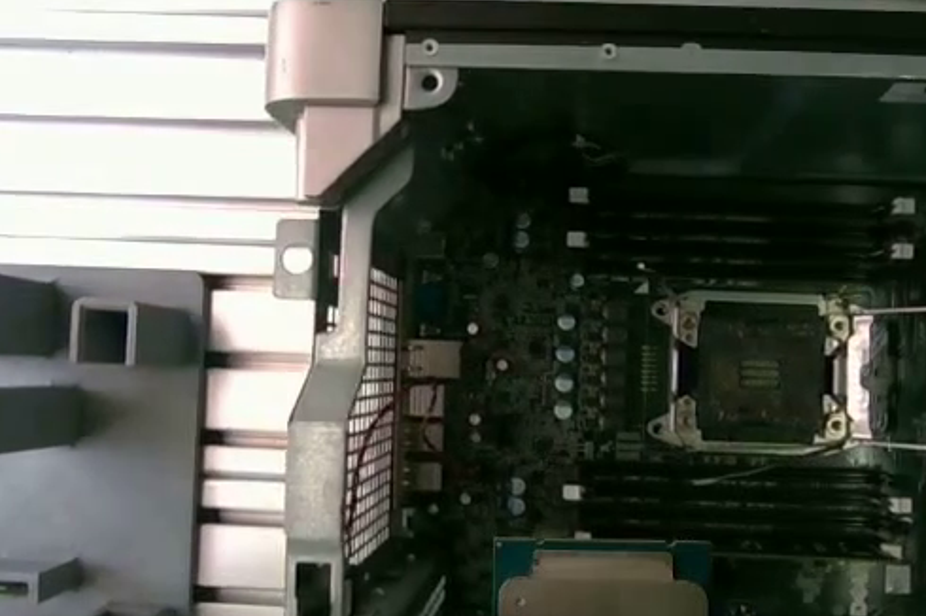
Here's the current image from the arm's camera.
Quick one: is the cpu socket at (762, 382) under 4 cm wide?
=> no
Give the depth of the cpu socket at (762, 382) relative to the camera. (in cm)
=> 35.3
